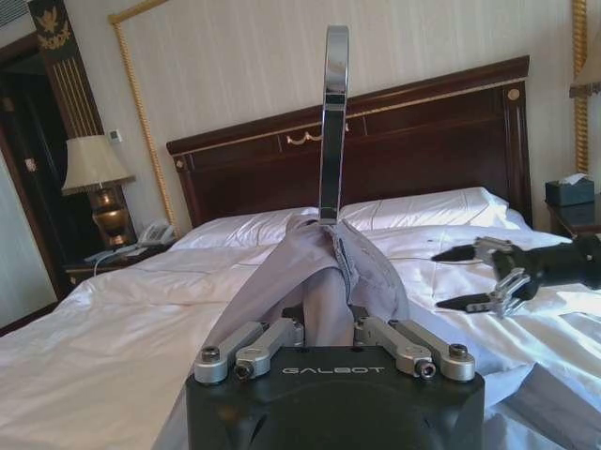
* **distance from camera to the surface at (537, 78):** 158.3 centimeters.
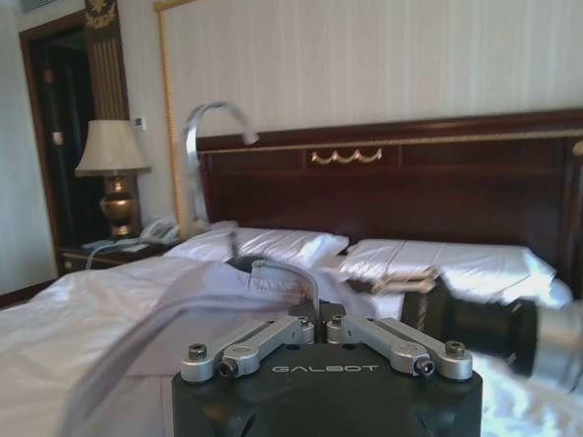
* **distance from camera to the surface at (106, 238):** 240.7 centimeters.
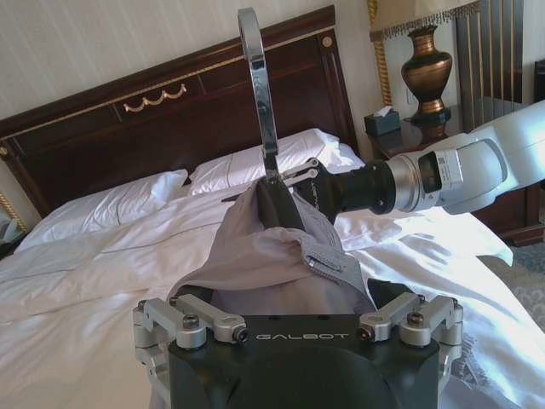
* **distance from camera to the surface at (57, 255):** 127.1 centimeters.
